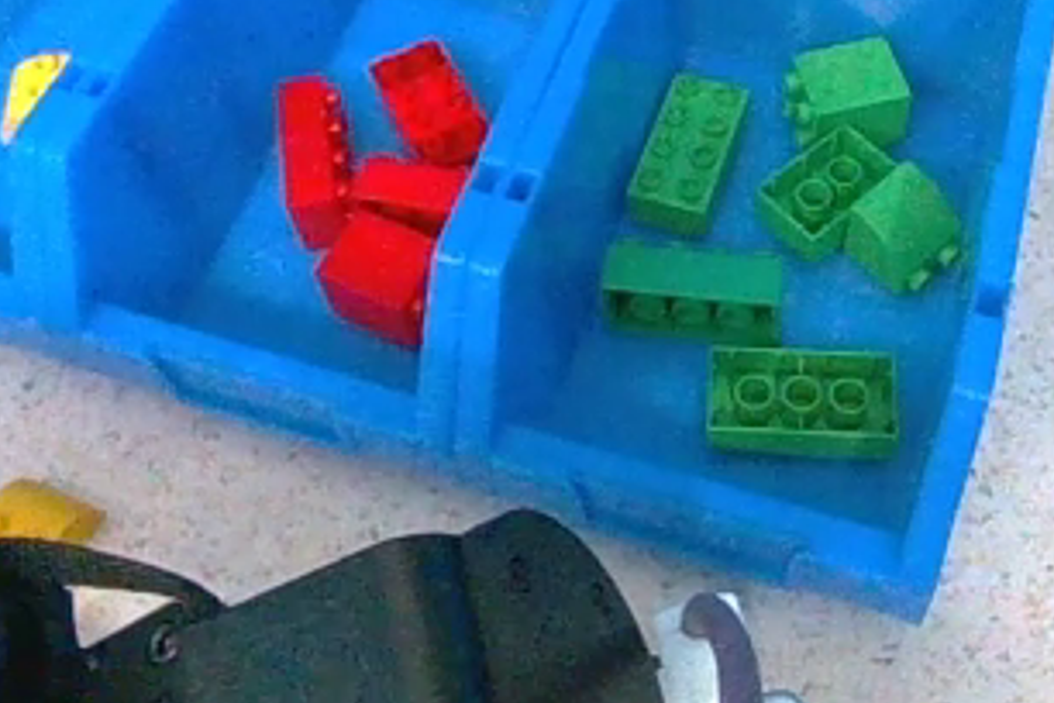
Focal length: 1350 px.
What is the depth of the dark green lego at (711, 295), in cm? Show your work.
Actual size ≈ 6.3 cm
Edges: (600, 286), (778, 301)
Size in pixels = sqrt((778 - 600)^2 + (301 - 286)^2) = 179 px
Distance from the camera = focal length * actual size / size in pixels = 1350 * 6.3 / 179 = 47.5 cm
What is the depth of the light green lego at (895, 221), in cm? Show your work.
Actual size ≈ 4.0 cm
Edges: (867, 193), (942, 269)
Size in pixels = sqrt((942 - 867)^2 + (269 - 193)^2) = 107 px
Distance from the camera = focal length * actual size / size in pixels = 1350 * 4.0 / 107 = 50.5 cm
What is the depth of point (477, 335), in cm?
40.7
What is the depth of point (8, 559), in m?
0.25
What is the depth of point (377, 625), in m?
0.21
